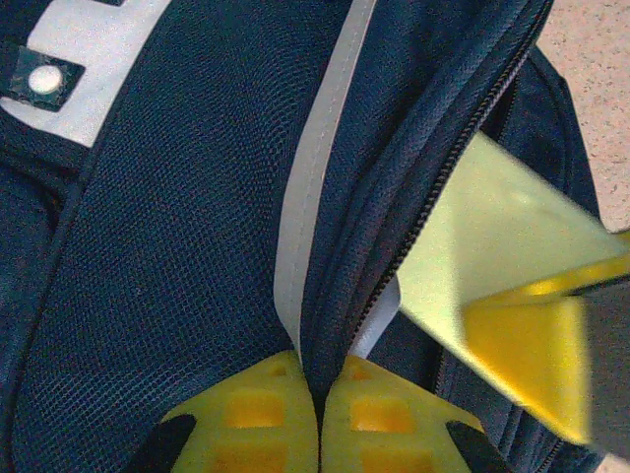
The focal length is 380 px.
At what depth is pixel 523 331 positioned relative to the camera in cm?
9.7

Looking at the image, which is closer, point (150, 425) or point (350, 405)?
point (350, 405)

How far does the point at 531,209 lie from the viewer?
0.114 meters

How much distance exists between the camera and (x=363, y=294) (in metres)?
0.080

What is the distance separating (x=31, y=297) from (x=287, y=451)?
0.455ft

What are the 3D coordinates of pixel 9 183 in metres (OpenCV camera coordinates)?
(-0.129, -0.022, 0.160)

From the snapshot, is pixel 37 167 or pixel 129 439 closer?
pixel 129 439

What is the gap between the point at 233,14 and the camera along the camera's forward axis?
157 mm

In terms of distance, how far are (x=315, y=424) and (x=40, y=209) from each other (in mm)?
154

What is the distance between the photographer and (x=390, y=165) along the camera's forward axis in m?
0.079

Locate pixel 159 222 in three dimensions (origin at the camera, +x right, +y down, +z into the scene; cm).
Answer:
(-5.6, -0.5, 13.9)

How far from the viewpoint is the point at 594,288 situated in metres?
0.085

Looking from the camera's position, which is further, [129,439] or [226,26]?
[226,26]

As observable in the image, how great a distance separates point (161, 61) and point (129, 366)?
0.121 m

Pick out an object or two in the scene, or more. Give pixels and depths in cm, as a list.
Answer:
- backpack [197, 246]: 13.3 cm

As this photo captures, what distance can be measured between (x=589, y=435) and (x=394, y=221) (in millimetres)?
67

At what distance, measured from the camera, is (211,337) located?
0.406 ft

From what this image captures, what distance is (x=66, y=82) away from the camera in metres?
0.167
